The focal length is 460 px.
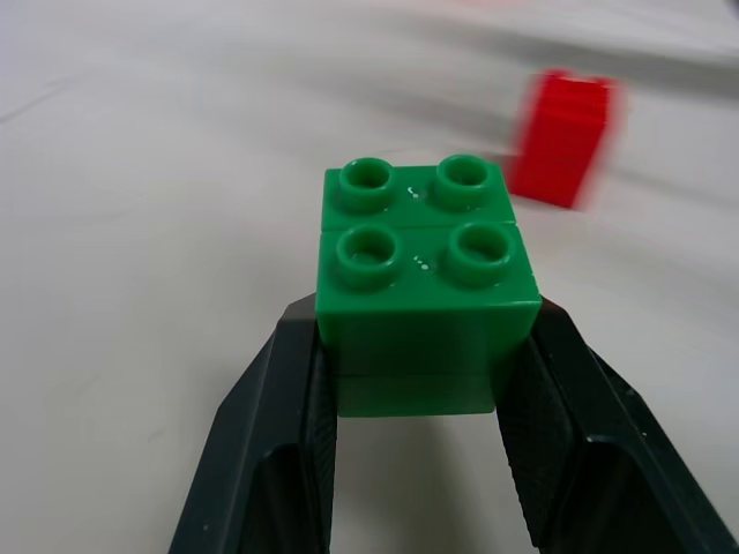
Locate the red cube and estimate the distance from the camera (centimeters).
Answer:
(562, 136), 16.6 centimeters

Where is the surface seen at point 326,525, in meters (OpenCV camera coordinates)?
(-0.007, 0.038, 0.070)

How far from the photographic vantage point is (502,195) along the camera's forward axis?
0.082m

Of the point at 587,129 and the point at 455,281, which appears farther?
the point at 587,129

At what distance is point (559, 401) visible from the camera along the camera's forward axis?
62 mm

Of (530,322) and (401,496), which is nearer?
(530,322)

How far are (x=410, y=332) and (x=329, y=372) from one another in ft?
0.057

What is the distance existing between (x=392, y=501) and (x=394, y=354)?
36mm

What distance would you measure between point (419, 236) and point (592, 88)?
0.139 metres

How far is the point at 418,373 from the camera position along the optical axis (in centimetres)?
7.9

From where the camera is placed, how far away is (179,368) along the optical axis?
12.4cm

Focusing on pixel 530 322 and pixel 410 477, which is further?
pixel 410 477

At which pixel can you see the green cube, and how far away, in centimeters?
[422,282], 7.0 centimeters

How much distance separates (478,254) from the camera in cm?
7.3

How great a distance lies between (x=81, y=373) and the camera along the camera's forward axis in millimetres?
123

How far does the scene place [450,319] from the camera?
6.8 cm

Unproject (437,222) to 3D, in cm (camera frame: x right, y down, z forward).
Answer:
(1.2, -1.0, 7.9)

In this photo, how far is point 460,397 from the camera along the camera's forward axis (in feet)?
0.284

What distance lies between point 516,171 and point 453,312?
0.435 feet
